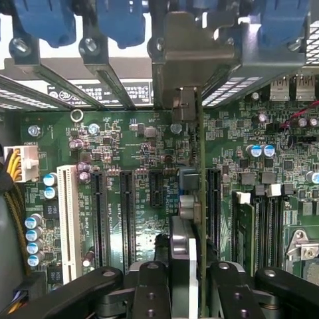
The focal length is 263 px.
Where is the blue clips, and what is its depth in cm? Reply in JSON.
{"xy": [121, 20], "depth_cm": 6.7}
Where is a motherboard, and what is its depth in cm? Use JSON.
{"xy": [142, 139], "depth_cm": 18.7}
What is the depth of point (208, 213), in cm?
18.8
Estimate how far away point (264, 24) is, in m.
0.07
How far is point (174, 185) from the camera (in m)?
0.19
